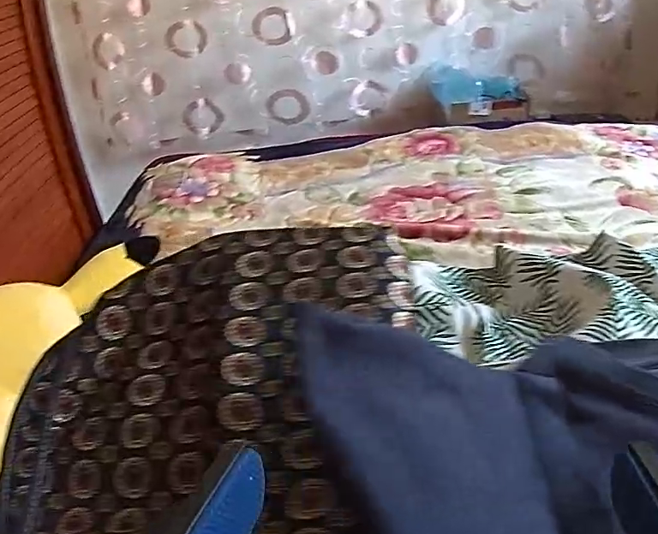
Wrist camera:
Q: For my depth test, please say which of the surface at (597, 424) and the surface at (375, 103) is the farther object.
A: The surface at (375, 103)
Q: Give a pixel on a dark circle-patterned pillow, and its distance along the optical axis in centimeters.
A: (174, 390), 20.0 cm
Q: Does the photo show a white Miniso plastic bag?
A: No
